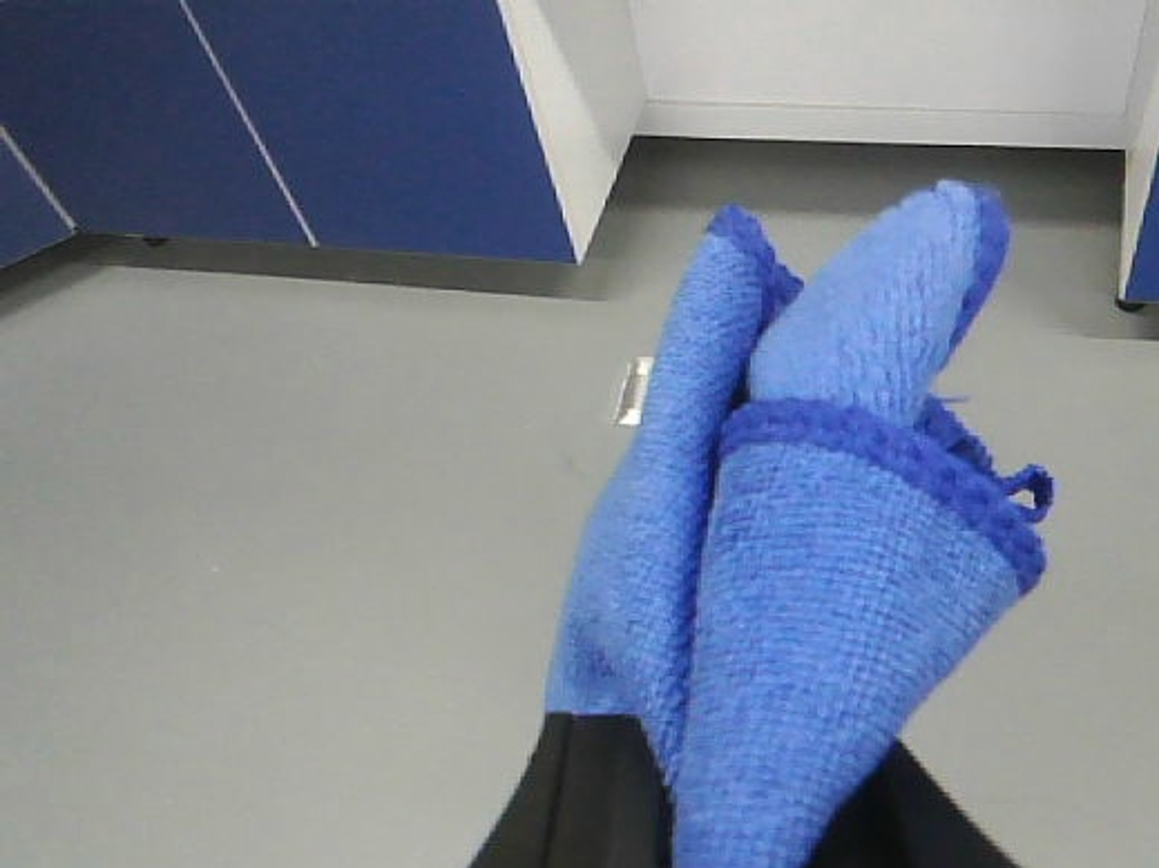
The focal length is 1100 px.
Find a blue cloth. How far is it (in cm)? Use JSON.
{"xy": [872, 545], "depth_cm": 10.8}
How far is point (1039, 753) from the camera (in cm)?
108.0
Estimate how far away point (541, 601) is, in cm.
126.4
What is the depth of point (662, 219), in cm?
164.9
